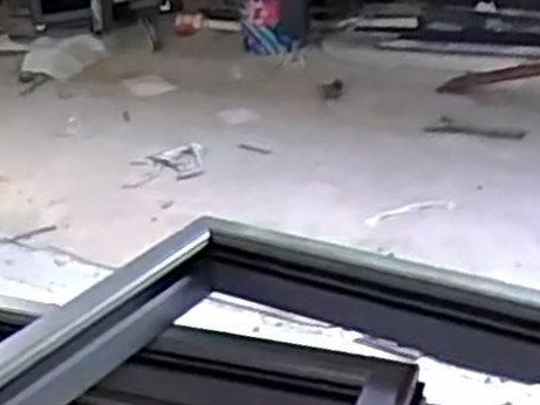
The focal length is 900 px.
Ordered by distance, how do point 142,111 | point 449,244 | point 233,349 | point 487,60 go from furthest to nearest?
point 487,60
point 142,111
point 449,244
point 233,349

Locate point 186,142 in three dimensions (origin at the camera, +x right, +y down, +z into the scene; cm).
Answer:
(-20.4, -14.8, 221.8)

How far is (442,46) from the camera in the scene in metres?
2.816

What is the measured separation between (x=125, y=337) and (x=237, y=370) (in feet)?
0.392

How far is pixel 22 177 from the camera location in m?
2.089

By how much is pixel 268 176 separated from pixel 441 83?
2.578 ft

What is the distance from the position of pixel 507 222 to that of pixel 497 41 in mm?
1282

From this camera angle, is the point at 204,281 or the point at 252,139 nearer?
the point at 204,281

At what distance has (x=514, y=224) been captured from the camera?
1655 mm

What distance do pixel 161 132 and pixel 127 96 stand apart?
39.2 cm

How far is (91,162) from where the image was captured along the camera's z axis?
208.9cm

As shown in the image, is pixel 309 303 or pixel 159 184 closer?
pixel 309 303

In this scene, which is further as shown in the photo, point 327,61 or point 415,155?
point 327,61

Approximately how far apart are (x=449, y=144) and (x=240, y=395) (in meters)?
1.320

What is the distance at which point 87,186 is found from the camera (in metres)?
1.978

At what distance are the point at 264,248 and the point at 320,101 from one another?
5.278 ft

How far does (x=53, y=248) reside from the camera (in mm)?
1686

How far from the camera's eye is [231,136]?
7.454ft

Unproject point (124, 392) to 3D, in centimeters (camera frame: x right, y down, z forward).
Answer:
(-15.4, 20.3, 95.7)

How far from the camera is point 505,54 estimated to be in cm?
273.4

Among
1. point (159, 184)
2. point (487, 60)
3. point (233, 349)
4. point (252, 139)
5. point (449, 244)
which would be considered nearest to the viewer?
point (233, 349)

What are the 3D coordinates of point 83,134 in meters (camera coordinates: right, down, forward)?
(-0.472, -0.174, 2.262)

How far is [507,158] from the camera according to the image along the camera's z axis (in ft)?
6.628
